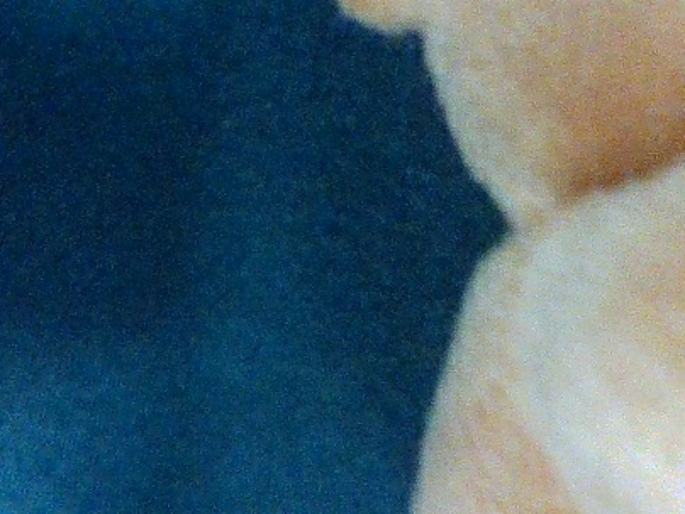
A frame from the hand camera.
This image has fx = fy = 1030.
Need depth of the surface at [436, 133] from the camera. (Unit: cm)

~11.6 cm

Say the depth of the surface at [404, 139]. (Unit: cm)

~11.7 cm

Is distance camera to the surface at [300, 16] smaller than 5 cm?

no

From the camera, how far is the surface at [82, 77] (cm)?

~11.6 cm

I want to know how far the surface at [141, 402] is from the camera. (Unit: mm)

~118 mm

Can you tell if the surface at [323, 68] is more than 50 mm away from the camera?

yes

